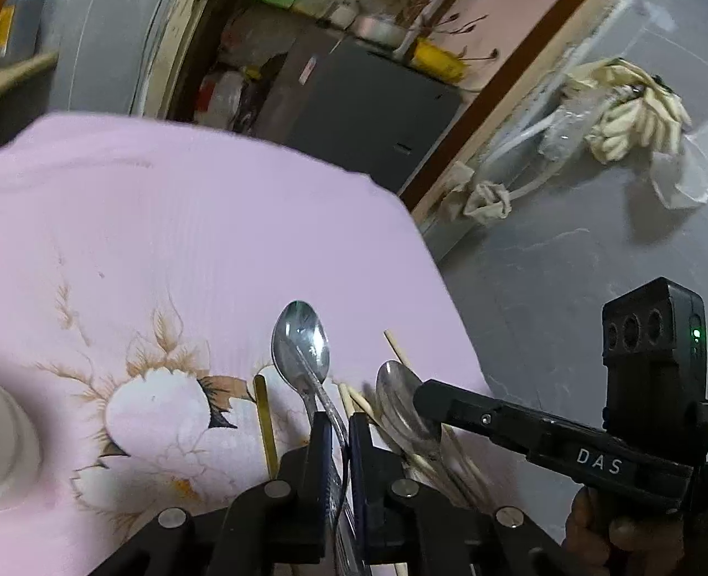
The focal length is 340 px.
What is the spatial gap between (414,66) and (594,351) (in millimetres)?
1055

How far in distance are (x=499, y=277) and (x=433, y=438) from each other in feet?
2.314

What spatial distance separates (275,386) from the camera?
17.8 centimetres

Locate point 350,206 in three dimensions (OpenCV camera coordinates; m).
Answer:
(-0.004, -0.086, 0.353)

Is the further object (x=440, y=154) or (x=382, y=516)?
(x=440, y=154)

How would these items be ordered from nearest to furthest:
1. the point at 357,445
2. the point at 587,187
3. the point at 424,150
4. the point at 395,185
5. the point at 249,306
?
the point at 357,445 → the point at 249,306 → the point at 587,187 → the point at 424,150 → the point at 395,185

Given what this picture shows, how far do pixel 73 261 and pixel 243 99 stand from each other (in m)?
1.499

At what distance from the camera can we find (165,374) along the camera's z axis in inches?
5.70

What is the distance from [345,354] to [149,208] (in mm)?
174

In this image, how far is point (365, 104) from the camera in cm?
95.6

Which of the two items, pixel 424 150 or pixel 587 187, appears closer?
pixel 587 187

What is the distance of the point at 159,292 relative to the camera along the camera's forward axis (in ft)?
0.575

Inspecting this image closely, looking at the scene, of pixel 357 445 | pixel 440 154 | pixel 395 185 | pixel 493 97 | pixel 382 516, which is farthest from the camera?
pixel 395 185

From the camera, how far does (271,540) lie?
2.31 inches

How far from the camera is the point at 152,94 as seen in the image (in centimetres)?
48.9

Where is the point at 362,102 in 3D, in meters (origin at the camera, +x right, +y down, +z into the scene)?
(0.033, -0.580, 0.947)

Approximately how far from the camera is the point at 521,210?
0.759 meters

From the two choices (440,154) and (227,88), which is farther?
(227,88)

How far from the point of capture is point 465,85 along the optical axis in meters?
1.041

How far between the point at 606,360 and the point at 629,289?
19.51 inches

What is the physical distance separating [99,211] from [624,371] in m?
0.343

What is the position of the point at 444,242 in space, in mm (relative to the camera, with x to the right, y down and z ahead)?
(254, -131, 936)

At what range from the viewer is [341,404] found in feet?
0.644
